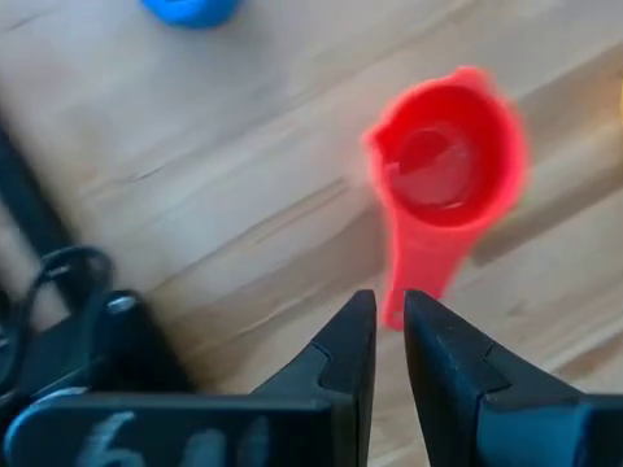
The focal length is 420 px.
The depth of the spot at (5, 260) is 28.2 cm.
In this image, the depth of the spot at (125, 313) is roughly 26.5 cm.
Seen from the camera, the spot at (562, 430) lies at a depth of 3.8 cm.
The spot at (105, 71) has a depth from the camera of 28.4 cm.
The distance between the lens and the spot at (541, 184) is 27.1 cm.
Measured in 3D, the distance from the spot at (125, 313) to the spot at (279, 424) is 25.6 cm.
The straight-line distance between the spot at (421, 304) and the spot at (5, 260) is 28.6 cm.
